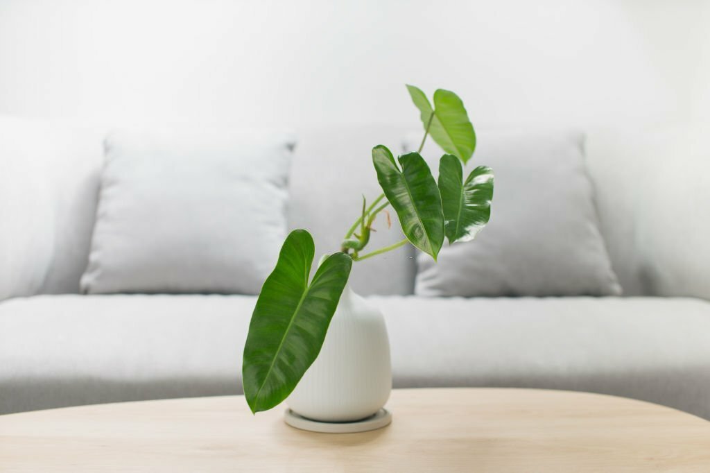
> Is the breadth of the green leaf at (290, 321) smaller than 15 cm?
Yep.
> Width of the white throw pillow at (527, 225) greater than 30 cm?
Yep.
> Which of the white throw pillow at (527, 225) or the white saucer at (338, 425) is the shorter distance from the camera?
white saucer
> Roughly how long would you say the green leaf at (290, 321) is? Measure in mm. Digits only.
192
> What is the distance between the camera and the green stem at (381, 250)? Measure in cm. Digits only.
123.9
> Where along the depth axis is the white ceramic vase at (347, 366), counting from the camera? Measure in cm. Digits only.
121.0
